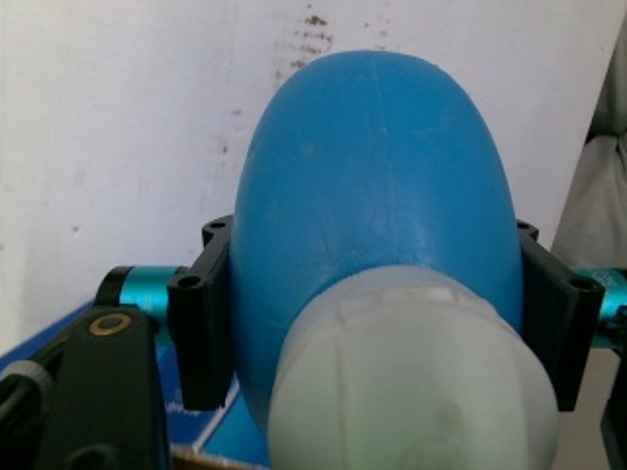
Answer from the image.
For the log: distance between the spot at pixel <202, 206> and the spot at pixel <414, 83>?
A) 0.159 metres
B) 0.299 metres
B

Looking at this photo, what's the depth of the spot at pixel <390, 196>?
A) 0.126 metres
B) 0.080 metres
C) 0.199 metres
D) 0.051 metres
B

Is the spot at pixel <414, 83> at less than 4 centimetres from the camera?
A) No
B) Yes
A

